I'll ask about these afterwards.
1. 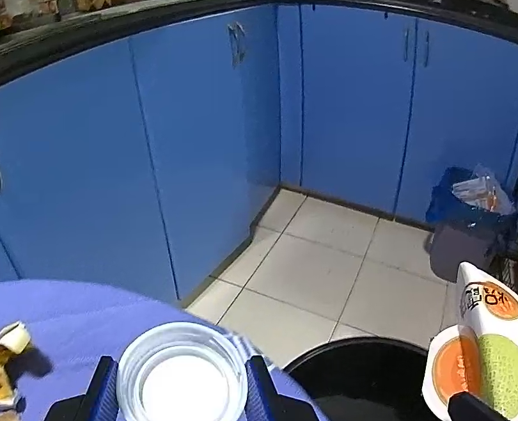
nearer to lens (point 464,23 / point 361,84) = Point 464,23
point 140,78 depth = 28.0 inches
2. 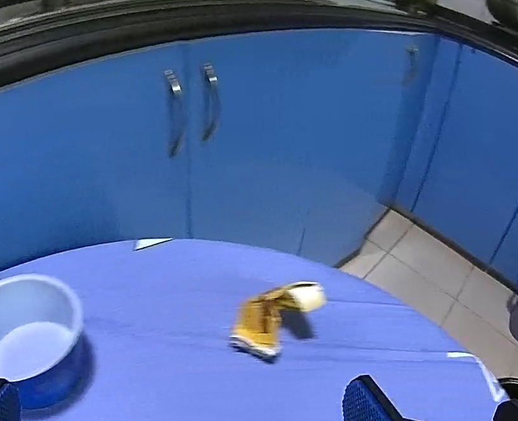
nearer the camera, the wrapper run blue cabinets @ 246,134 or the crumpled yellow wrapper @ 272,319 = The crumpled yellow wrapper
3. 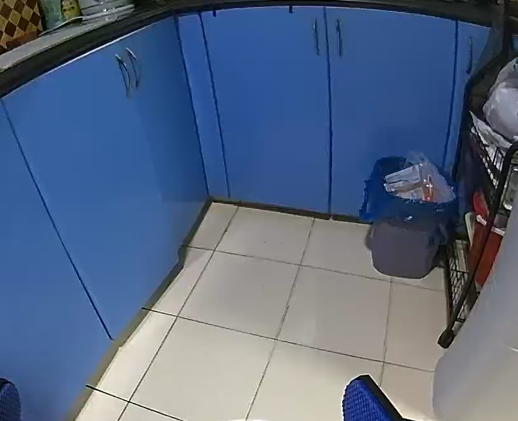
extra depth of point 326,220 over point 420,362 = 19.9 inches
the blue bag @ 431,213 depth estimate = 39.4 inches
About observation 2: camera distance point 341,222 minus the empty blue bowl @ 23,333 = 33.4 inches
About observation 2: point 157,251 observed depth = 13.5 inches
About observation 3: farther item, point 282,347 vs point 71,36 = Point 282,347
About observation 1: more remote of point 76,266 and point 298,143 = Point 298,143
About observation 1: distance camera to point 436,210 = 46.0 inches
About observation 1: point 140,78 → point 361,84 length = 31.0 inches
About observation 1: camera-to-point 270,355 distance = 37.8 inches
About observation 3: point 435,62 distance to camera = 39.3 inches
